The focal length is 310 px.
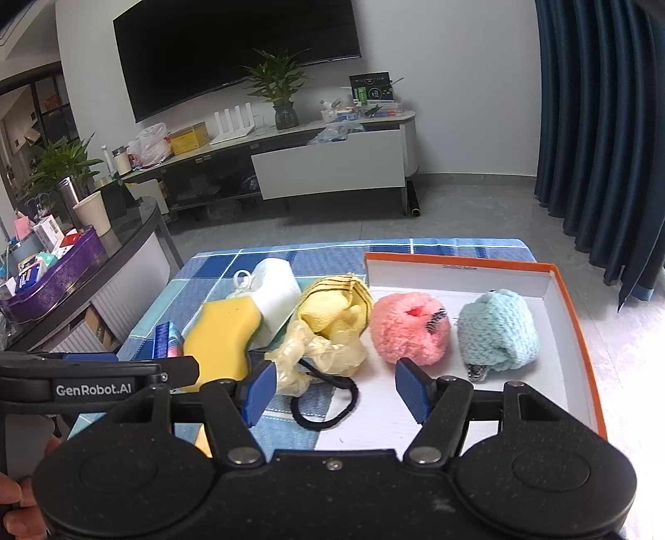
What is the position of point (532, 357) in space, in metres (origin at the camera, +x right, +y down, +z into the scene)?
(0.173, 0.058, 0.229)

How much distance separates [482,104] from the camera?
122.1 cm

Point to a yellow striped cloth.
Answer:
[335,305]

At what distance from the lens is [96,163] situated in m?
0.669

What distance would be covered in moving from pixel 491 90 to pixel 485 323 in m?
1.533

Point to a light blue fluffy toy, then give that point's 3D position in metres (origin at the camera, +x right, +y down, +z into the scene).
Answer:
(499, 331), at (0.132, 0.032, 0.223)

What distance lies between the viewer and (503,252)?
0.407 m

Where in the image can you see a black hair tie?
[328,409]

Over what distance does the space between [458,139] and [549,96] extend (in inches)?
22.20

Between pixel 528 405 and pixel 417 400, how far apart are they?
0.038 m

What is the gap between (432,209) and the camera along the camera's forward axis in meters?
1.365

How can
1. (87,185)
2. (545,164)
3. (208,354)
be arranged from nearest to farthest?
(208,354) → (87,185) → (545,164)

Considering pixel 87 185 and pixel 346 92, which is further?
pixel 346 92

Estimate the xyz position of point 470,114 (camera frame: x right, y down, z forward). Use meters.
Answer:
(0.688, -0.900, 1.276)

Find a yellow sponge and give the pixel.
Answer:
(222, 341)

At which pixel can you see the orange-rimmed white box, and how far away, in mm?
[572,318], 235 mm

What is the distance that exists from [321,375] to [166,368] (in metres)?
0.134

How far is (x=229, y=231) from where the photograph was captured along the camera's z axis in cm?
152.7

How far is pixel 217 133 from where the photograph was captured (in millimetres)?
1494

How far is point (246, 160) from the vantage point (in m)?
1.338

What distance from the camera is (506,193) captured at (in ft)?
4.662

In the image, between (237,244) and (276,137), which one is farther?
(237,244)

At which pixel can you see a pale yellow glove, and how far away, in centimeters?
[316,353], 25.3 centimeters
